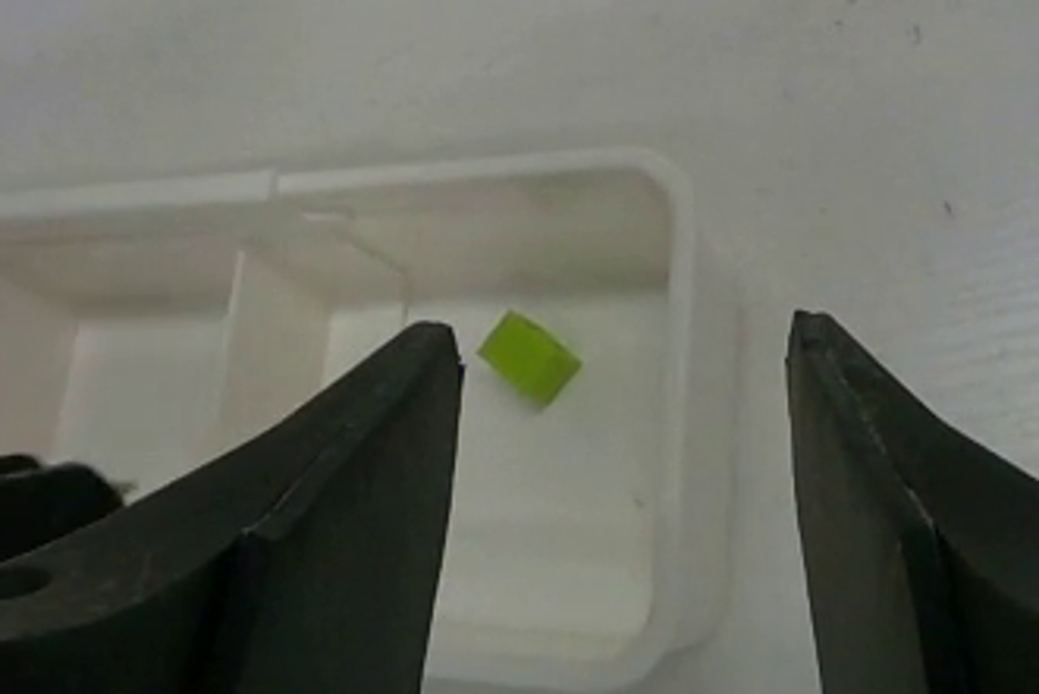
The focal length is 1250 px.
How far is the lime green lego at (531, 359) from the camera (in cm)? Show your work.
Actual size ≈ 2.1 cm
Opposite edges: (493, 329), (564, 386)
Size in pixels = √((564 − 493)² + (386 − 329)²) = 91 px
Distance from the camera = focal length × actual size ÷ size in pixels = 1250 × 2.1 ÷ 91 = 28.8 cm
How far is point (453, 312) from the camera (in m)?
0.31
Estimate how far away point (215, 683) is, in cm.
7.1
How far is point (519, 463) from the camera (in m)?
0.29
